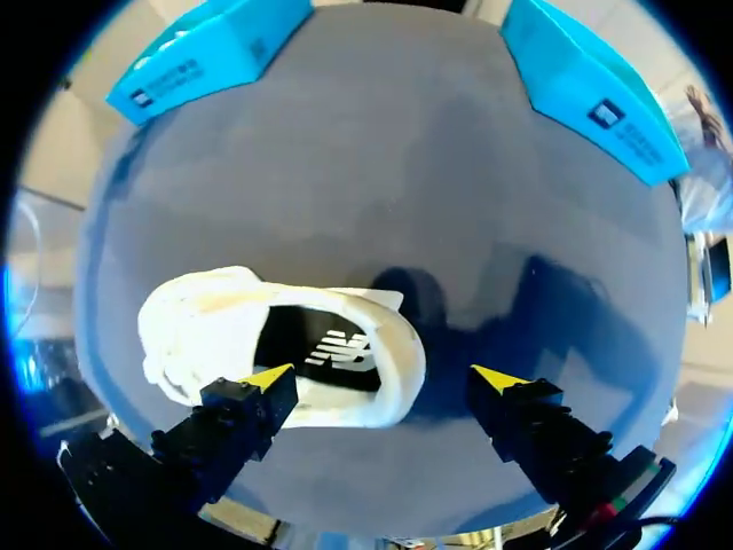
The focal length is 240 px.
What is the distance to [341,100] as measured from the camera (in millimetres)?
224

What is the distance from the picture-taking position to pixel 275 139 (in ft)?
0.72

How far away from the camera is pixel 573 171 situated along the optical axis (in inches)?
8.91

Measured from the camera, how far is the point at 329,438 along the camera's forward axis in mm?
207

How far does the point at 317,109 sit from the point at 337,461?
0.40 m

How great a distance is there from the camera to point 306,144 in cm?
22.1

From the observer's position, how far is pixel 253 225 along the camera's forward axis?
0.22m

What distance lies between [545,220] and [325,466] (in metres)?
0.37

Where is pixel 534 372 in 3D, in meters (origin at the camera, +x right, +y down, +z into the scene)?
(0.166, 0.100, 0.213)

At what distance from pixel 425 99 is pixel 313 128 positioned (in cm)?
13.8

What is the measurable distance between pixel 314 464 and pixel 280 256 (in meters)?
0.23

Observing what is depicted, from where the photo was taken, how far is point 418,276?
21.6cm

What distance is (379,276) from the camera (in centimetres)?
21.6

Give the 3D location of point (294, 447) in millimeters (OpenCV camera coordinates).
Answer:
(-96, 181, 206)

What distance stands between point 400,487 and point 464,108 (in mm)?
460

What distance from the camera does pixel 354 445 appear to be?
207mm

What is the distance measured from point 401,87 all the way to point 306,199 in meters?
0.19

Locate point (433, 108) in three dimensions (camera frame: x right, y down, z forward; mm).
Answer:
(60, -204, 226)
